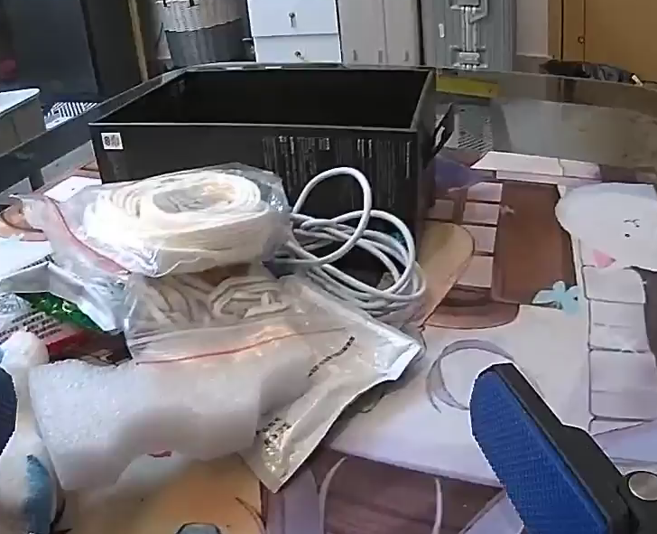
Operator: Distance of the spot at pixel x=271, y=284 from the lens?
Robot: approx. 0.210 m
Operator: Let me know the depth of the spot at pixel x=352, y=456.
Robot: approx. 0.182 m
Operator: How distant is the spot at pixel x=271, y=284 from the spot at pixel x=643, y=60?
Robot: approx. 2.567 m
Operator: Along the viewing direction, how far away is the spot at pixel x=458, y=428?
Robot: approx. 0.191 m
Operator: How much distance separates the camera from the spot at pixel x=643, y=60?
Robot: approx. 2.104 m
Operator: Quick one: depth of the spot at pixel x=575, y=295?
Robot: approx. 0.251 m
Operator: Say the depth of the spot at pixel x=585, y=70.
Robot: approx. 1.268 m
Operator: Depth reading at the spot at pixel x=332, y=134?
Robot: approx. 0.239 m
